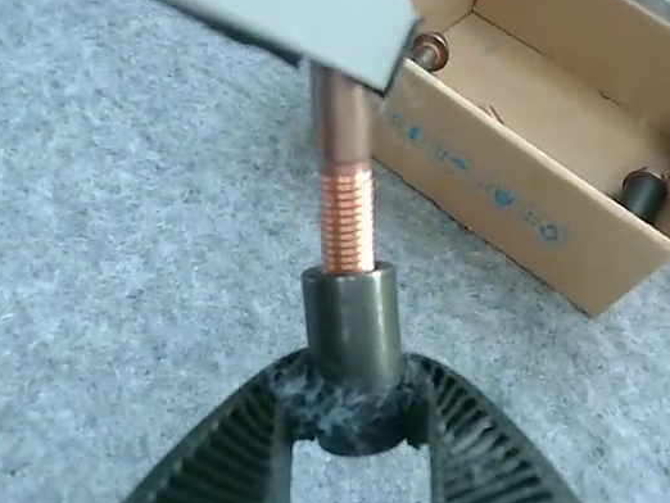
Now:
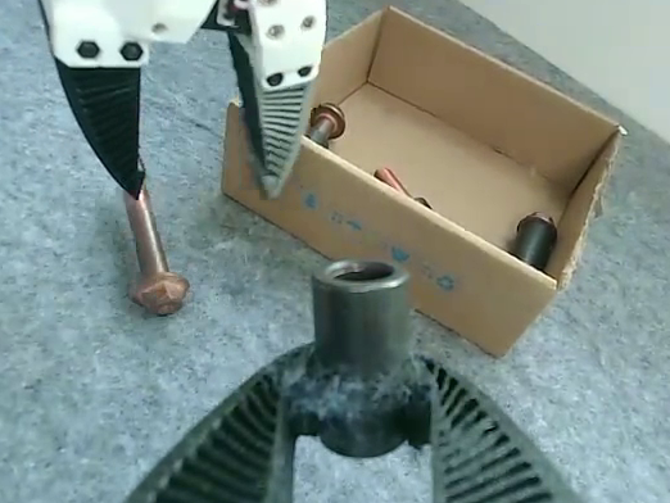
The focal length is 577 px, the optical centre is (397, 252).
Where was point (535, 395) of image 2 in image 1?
[628, 360]
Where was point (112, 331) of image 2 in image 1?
[210, 249]
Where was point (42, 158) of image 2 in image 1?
[147, 68]
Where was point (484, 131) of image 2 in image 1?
[595, 73]
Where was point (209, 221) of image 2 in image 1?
[307, 147]
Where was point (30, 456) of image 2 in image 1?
[131, 361]
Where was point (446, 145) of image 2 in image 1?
[551, 86]
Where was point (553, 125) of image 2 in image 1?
out of view
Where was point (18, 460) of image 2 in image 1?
[120, 364]
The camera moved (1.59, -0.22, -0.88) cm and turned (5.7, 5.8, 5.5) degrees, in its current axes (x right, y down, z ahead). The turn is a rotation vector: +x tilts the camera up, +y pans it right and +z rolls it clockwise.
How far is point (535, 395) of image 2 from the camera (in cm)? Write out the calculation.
Match in image 1: (628, 360)
Lens distortion: small
With the camera's turn undone = (628, 360) rotated by (-5.7, -5.8, -5.5) degrees = (579, 396)
Disparity in x = 579 − 535 = 44 px
Pixels from centre = 579 − 397 = 182 px
Depth = (focal length × move right − pixels from centre × move ahead) ÷ disparity = (577 × 1.59 − 182 × (-0.88)) ÷ 44 = (917.43 − (-160.16)) ÷ 44 = 1077.59 ÷ 44 = 24.5 cm
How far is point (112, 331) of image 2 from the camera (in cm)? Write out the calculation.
Match in image 1: (210, 249)
Lens distortion: small
With the camera's turn undone = (210, 249) rotated by (-5.7, -5.8, -5.5) degrees = (145, 329)
Disparity in x = 145 − 112 = 33 px
Pixels from centre = 145 − 397 = -252 px
Depth = (focal length × move right − pixels from centre × move ahead) ÷ disparity = (577 × 1.59 − (-252) × (-0.88)) ÷ 33 = (917.43 − 221.76) ÷ 33 = 695.67 ÷ 33 = 21.1 cm
